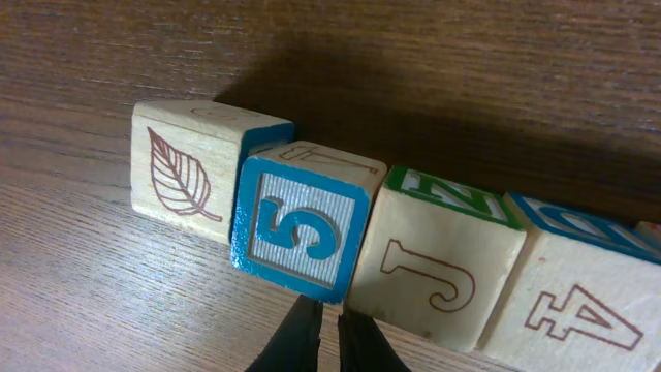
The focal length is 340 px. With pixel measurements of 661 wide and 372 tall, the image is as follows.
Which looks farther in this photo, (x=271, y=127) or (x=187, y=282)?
(x=187, y=282)

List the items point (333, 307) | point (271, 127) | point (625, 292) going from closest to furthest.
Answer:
point (625, 292)
point (271, 127)
point (333, 307)

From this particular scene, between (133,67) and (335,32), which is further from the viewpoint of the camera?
(133,67)

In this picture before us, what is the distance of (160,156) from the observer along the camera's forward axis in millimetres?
82

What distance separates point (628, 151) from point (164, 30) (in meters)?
0.136

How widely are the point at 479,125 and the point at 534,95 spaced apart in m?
0.014

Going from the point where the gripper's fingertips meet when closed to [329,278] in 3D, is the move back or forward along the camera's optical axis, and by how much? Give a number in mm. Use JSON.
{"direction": "back", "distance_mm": 18}

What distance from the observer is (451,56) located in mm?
87

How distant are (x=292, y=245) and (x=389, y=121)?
0.045 m

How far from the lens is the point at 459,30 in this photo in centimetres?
8.5

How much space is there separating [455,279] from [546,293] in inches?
0.67

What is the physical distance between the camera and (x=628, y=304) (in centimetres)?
6.2

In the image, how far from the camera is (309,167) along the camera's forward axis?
75 millimetres

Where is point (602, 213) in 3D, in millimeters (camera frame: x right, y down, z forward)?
(71, 7, 86)

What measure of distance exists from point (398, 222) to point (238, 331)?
0.091m

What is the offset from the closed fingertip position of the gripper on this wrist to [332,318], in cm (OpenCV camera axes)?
(0.2, 1.2, 2.1)

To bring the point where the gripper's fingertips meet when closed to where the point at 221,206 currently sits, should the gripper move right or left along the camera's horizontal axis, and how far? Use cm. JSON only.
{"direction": "left", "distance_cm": 2.5}

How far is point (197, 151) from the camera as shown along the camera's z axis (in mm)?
78

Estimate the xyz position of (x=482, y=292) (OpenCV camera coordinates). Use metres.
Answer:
(0.032, 0.022, 0.068)

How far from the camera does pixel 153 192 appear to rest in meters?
0.086

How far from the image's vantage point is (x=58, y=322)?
159 mm

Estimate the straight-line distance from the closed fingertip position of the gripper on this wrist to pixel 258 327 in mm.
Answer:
44

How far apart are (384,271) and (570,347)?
39mm

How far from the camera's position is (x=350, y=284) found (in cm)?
7.7

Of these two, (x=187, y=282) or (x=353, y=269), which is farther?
(x=187, y=282)

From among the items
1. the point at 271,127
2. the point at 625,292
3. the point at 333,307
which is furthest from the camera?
the point at 333,307

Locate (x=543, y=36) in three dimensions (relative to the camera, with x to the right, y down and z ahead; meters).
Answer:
(0.053, -0.036, 0.081)
